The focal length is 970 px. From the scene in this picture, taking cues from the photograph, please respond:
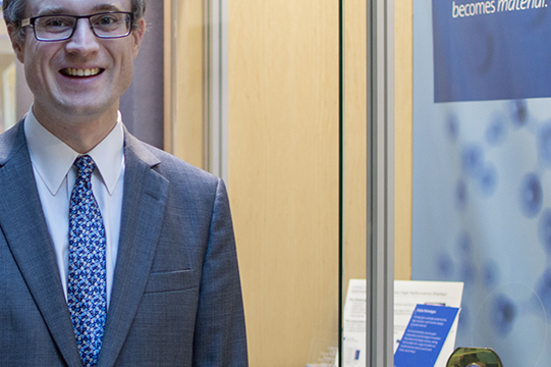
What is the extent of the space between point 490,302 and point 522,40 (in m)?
0.47

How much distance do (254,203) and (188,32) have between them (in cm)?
59

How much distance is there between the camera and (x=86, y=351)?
1.55 meters

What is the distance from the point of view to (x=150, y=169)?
1.67 metres

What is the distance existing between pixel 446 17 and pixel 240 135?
2.73ft

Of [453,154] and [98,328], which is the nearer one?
[98,328]

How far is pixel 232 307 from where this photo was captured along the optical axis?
1.68 m

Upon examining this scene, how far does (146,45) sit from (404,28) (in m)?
1.09

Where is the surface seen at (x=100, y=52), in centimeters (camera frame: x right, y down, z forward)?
(-28, -21, 157)

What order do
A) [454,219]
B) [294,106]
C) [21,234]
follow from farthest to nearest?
1. [294,106]
2. [454,219]
3. [21,234]

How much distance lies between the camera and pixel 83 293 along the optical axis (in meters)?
1.57

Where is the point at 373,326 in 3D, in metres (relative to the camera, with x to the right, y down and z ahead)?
(0.19, 0.28, 1.89)

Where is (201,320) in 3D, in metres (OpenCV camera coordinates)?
(-0.13, 0.23, 1.64)

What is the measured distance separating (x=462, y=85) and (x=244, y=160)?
0.82 metres

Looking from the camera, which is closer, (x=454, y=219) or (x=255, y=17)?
(x=454, y=219)

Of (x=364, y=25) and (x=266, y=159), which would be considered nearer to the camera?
(x=364, y=25)

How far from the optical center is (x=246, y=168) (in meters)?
2.51

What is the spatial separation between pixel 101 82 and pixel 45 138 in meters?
0.15

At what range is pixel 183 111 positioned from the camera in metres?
2.73

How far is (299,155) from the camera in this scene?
7.25 ft

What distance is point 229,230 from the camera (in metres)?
1.73

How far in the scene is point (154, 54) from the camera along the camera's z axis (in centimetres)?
280

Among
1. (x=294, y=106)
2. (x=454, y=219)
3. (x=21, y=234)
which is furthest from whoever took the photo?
(x=294, y=106)
